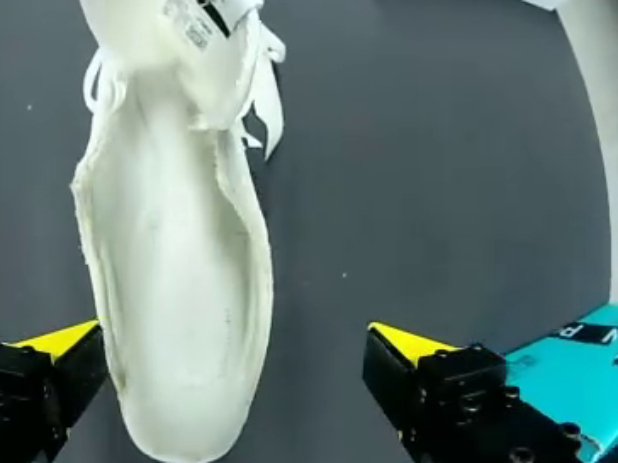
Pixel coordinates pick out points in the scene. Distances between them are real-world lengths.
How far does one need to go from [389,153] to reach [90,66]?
0.225m

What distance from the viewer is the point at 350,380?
0.245 metres

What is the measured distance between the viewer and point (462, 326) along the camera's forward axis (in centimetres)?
27.0

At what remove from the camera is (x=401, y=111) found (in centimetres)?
25.8

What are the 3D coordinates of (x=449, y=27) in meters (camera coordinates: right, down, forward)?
(0.138, -0.179, 0.275)

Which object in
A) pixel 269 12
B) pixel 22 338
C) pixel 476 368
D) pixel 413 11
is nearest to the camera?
pixel 476 368

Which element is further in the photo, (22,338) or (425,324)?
(425,324)

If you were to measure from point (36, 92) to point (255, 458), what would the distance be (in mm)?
318

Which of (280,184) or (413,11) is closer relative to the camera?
(280,184)

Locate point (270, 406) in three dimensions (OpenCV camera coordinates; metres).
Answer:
(-0.022, 0.123, 0.231)

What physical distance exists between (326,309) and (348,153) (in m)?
0.107

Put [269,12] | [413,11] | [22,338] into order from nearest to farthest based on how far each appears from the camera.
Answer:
[22,338] < [269,12] < [413,11]

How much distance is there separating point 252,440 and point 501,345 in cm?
22.6

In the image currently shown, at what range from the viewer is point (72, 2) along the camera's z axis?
19.5cm

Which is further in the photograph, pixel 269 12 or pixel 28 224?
pixel 269 12

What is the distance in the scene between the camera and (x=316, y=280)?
0.239m

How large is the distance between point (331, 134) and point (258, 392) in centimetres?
18.4

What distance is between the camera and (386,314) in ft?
0.826

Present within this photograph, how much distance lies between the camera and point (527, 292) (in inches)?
11.45

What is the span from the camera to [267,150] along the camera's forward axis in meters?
0.230

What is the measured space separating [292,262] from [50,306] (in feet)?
0.557

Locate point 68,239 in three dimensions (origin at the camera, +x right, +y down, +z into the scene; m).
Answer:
(-0.156, 0.008, 0.198)

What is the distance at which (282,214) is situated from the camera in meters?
0.234
